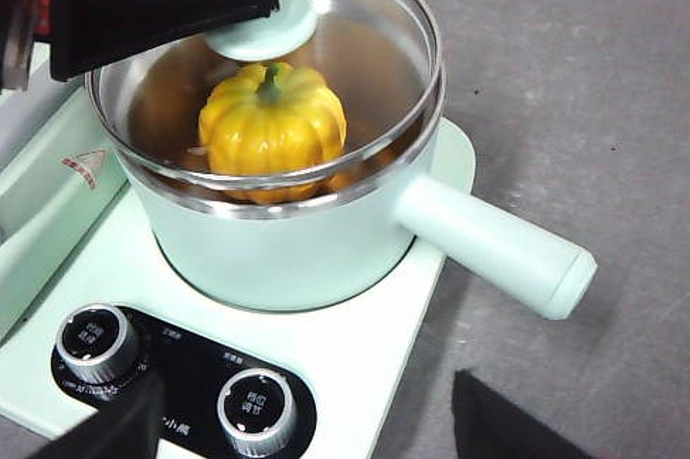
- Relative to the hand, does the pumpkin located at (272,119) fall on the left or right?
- The pumpkin located at (272,119) lies to the gripper's left.
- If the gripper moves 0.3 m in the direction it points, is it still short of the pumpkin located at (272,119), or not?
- Nope
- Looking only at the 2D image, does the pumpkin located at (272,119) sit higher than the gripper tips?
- Yep.
